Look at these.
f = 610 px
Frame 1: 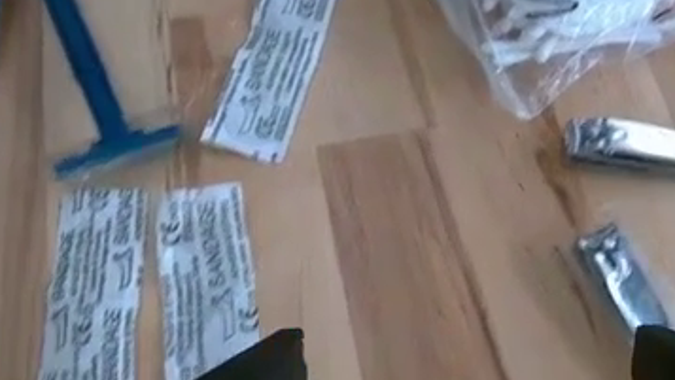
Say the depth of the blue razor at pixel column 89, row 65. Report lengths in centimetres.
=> Measured from the camera, the blue razor at pixel column 89, row 65 is 21.6 centimeters away.
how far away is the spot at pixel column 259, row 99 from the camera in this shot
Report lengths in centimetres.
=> From the lens, the spot at pixel column 259, row 99 is about 22.5 centimeters away.
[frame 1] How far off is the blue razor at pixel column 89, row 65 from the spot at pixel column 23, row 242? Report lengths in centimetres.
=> The segment joining the spot at pixel column 23, row 242 and the blue razor at pixel column 89, row 65 has a length of 6.1 centimeters.
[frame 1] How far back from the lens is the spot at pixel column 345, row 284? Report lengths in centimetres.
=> The spot at pixel column 345, row 284 appears at a camera distance of 19.4 centimeters.
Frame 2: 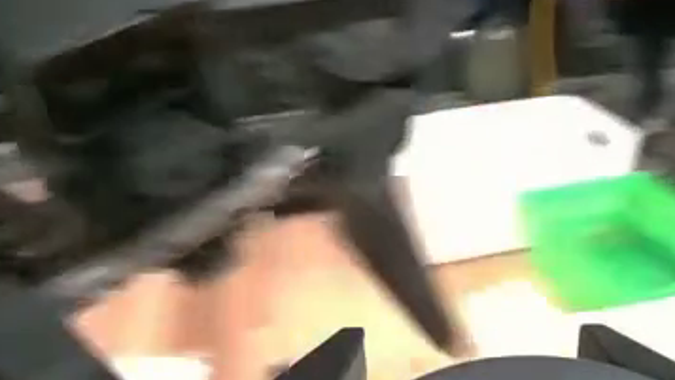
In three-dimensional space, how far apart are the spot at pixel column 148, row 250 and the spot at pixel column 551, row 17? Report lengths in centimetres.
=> Going straight from the spot at pixel column 148, row 250 to the spot at pixel column 551, row 17 covers 299.0 centimeters.
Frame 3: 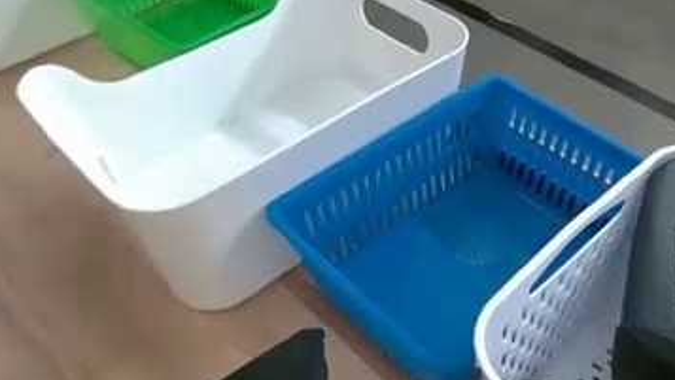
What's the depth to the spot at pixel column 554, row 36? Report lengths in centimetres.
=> Along the camera's viewing axis, the spot at pixel column 554, row 36 is 204.2 centimeters out.
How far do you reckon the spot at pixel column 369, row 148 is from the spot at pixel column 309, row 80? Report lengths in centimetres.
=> Between the spot at pixel column 369, row 148 and the spot at pixel column 309, row 80, the distance is 14.4 centimeters.
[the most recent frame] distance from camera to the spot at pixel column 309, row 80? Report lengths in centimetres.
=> The camera sees the spot at pixel column 309, row 80 at a depth of 42.6 centimeters.
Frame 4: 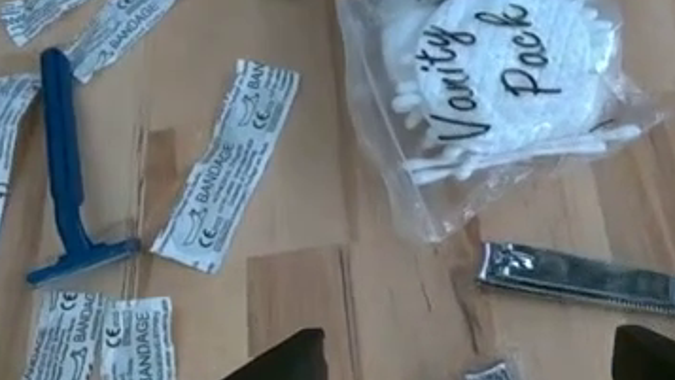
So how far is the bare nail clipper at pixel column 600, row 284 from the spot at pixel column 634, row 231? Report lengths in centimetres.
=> The distance separating the bare nail clipper at pixel column 600, row 284 and the spot at pixel column 634, row 231 is roughly 2.6 centimeters.
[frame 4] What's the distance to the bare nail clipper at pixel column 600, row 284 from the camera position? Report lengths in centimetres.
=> The bare nail clipper at pixel column 600, row 284 sits 19.0 centimeters from the camera.
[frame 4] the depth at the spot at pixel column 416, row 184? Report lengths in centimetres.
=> The estimated depth of the spot at pixel column 416, row 184 from the camera is 21.8 centimeters.
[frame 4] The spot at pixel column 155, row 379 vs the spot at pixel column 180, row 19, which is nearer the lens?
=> Of the spot at pixel column 155, row 379 and the spot at pixel column 180, row 19, the lower depth value goes to the spot at pixel column 155, row 379.
